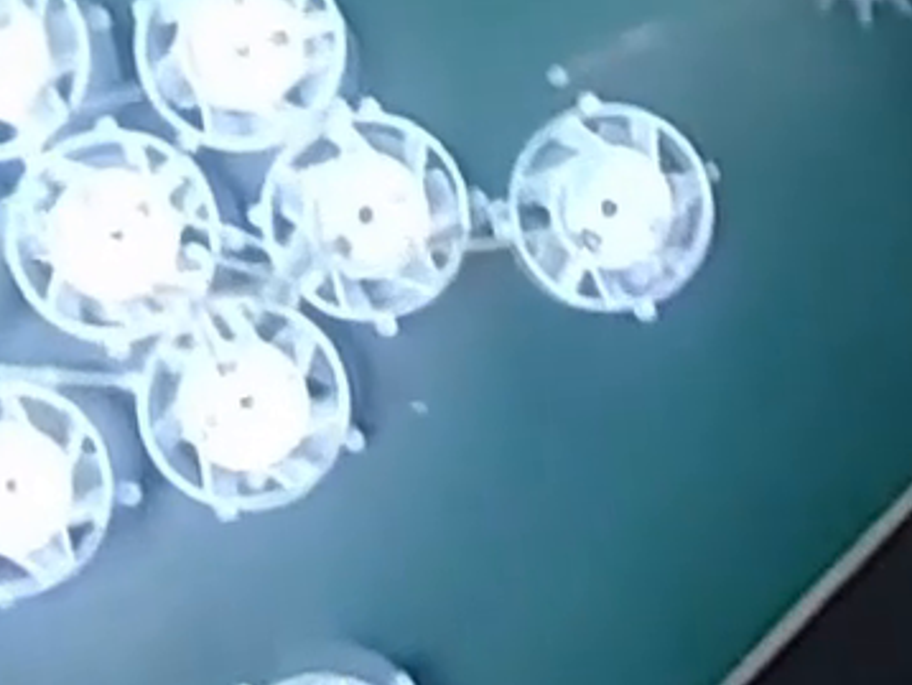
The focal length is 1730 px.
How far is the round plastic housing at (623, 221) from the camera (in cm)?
43.2
